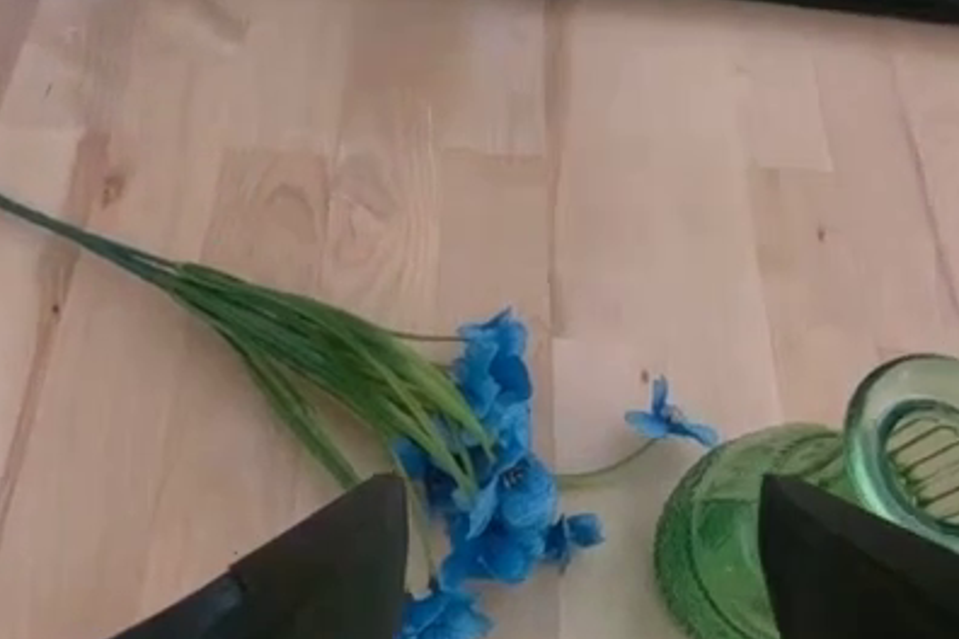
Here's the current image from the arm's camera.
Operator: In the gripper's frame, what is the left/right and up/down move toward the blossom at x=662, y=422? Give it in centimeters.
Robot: Right: 4.4 centimeters; down: 6.1 centimeters.
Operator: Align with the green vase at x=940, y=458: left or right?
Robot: Right.
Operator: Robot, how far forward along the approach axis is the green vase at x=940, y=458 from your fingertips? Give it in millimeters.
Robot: 55 millimeters.
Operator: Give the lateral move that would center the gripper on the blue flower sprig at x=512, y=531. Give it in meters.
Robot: Left: 0.011 meters.
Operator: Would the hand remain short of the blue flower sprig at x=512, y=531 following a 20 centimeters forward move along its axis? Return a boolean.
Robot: False
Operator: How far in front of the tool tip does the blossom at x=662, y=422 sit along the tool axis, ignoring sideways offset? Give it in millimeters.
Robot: 167 millimeters.
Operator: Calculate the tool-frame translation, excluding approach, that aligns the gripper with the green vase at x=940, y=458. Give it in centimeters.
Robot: Right: 8.2 centimeters; down: 2.0 centimeters.
